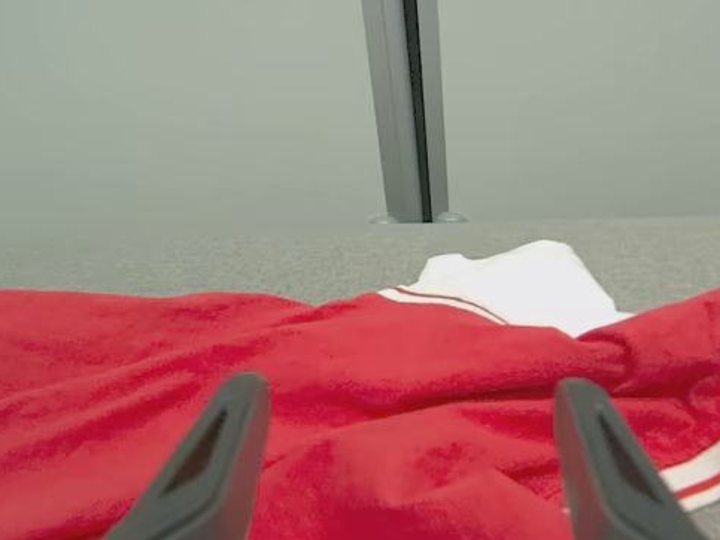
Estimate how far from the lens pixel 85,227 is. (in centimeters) ~83.9 cm
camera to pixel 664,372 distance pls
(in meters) ~0.224 m
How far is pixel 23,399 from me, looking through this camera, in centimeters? ~28.1 cm
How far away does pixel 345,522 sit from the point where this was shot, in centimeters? ~19.0 cm
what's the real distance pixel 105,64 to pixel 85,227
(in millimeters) ~185 mm
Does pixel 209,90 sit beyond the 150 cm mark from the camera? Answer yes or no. no
